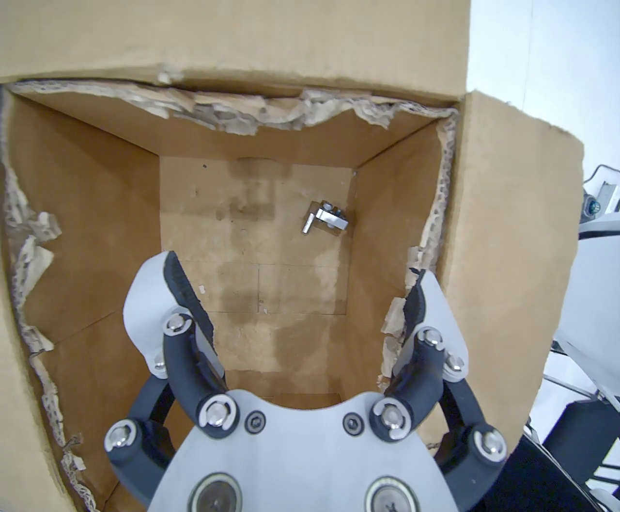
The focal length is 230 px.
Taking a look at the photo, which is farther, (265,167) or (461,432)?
(265,167)

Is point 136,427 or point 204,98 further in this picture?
point 204,98

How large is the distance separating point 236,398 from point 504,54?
19.05 inches

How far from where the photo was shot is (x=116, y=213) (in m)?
0.184

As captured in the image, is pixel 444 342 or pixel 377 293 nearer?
pixel 444 342

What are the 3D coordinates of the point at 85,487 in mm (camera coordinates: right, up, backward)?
(-158, -167, -145)

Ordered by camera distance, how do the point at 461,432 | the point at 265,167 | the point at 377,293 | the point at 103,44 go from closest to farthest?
the point at 461,432 → the point at 103,44 → the point at 377,293 → the point at 265,167

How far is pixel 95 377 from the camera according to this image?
0.578ft

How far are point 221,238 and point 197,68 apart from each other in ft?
0.611

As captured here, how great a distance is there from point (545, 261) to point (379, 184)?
123 millimetres

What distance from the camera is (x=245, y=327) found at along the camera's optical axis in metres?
0.287

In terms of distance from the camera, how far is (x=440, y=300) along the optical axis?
0.314 feet

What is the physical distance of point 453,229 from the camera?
0.113 m

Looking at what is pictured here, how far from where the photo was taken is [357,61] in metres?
0.097

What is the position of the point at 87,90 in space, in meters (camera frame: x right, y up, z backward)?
(-0.099, 0.078, -0.098)

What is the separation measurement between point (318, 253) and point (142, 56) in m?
0.218

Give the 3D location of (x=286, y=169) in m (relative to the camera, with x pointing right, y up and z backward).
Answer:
(-0.015, 0.099, -0.255)

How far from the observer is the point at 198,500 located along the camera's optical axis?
0.147 feet

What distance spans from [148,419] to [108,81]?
0.142m

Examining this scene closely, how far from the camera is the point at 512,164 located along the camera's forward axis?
11.3 cm

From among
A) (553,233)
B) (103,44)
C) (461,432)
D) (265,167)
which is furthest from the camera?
(265,167)

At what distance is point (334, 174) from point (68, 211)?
0.231 meters

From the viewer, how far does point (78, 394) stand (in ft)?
0.514
